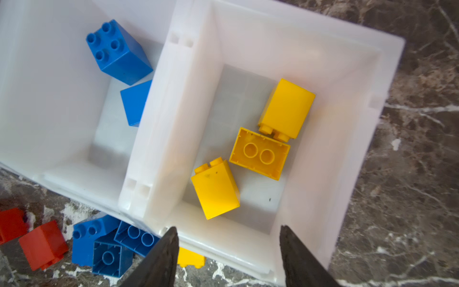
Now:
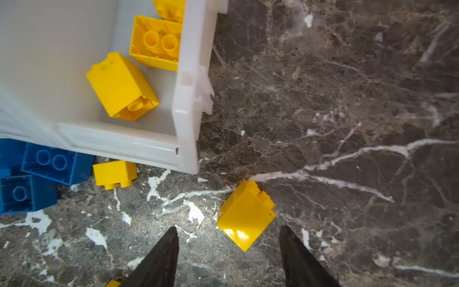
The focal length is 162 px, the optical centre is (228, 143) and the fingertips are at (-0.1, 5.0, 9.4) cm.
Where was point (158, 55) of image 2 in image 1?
[255, 166]
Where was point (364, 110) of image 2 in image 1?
[439, 241]
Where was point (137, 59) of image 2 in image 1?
[234, 164]
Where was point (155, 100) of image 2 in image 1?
[239, 197]
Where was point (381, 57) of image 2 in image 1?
out of view
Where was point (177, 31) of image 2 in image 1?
[276, 148]
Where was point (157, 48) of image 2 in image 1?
[255, 159]
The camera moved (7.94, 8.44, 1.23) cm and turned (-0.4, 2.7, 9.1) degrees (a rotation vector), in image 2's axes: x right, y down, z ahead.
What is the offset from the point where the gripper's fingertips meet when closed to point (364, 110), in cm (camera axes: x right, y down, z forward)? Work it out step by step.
In image 1: (439, 241)
Lens distortion: small, but non-square pixels can throw off triangulation
Estimated depth: about 15.5 cm
Right of the camera: about 13.1 cm
Down from the camera: about -2.9 cm
Offset = (right, down, depth) - fingertips = (13.1, -2.9, 15.5) - (-0.1, 5.0, 9.4) = (13.2, -7.9, 6.1) cm
Between the fingers? no
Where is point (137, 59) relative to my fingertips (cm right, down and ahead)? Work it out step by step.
In image 1: (234, 164)
Lens distortion: small
With the camera's turn undone = (234, 164) rotated by (0.4, -2.7, -9.1) degrees = (230, 162)
Shift in y = 162 - 59 = 103 px
Pixels from centre = 162 - 143 = 19 px
Depth = (focal length * move down - pixels from centre * move ahead) / shift = (162 * 8.44 - 19 * 1.23) / 103 = (1367.28 - 23.37) / 103 = 1343.91 / 103 = 13.0 cm
Right of the camera: about -7.3 cm
Down from the camera: about -6.4 cm
Offset = (right, down, depth) - fingertips = (-7.3, -6.4, 13.0) - (-0.1, 5.0, 9.4) = (-7.2, -11.4, 3.6) cm
Between the fingers? no
